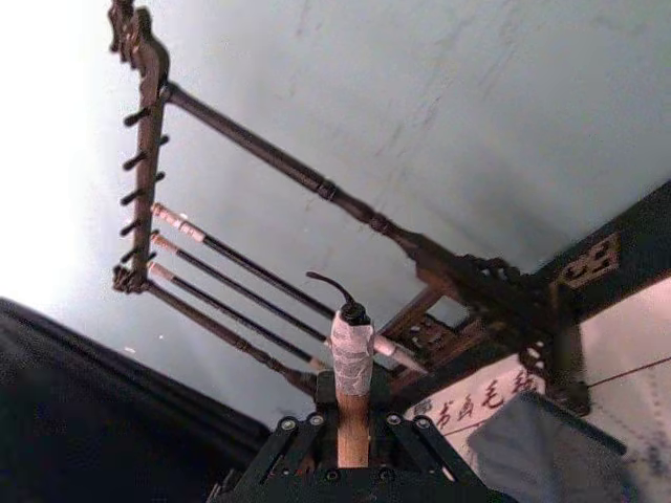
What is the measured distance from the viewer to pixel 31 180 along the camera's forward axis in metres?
0.619

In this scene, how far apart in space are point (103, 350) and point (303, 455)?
3.473ft

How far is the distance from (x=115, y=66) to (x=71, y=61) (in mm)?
57

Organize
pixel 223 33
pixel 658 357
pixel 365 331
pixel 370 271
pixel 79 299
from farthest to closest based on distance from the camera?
pixel 79 299 > pixel 370 271 > pixel 223 33 > pixel 658 357 > pixel 365 331

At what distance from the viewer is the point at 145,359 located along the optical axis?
1001 millimetres

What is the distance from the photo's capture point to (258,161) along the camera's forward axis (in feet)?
1.392

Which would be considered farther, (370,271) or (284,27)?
(370,271)

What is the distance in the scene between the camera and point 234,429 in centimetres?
99.0

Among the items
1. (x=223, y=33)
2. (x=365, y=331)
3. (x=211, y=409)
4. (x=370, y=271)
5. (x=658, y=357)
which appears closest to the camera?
(x=365, y=331)

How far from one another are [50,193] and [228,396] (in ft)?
1.894

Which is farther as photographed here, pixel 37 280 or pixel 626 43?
pixel 37 280

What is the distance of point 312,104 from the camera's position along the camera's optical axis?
0.356 meters

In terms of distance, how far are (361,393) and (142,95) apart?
0.240 metres

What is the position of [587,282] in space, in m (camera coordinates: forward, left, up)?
(0.304, -0.189, -0.023)

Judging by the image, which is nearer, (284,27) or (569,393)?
(569,393)

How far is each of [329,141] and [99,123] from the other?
292 mm

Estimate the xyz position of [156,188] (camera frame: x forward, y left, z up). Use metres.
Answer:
(0.513, 0.220, 0.080)

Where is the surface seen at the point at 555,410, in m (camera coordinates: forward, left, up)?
(0.203, -0.110, -0.079)

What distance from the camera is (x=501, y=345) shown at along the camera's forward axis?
257mm

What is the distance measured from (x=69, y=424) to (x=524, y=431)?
1034 mm

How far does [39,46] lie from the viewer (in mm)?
426

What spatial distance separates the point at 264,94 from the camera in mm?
367

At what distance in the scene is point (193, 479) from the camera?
914mm
